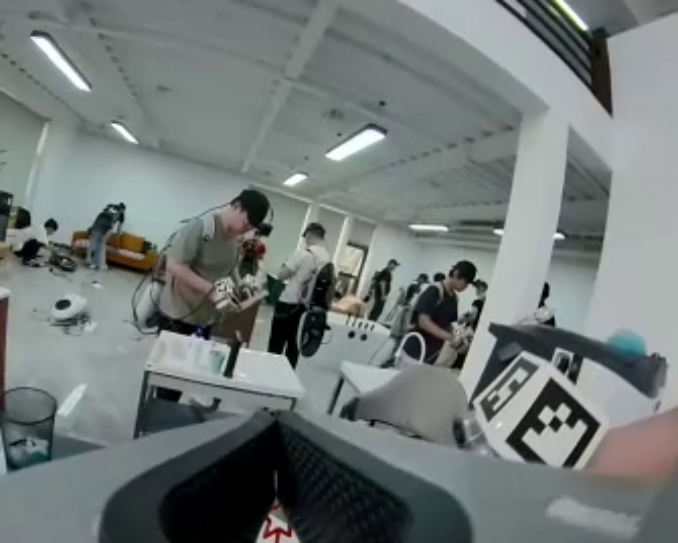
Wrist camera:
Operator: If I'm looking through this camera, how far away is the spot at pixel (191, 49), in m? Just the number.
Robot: 2.050
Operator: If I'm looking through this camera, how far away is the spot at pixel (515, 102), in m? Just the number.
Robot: 1.767
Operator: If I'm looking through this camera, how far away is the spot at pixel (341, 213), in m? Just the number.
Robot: 4.919
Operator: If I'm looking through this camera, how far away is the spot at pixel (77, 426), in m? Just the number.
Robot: 1.331
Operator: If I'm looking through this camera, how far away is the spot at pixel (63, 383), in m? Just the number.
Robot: 1.589
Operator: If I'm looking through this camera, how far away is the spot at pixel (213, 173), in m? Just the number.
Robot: 4.657
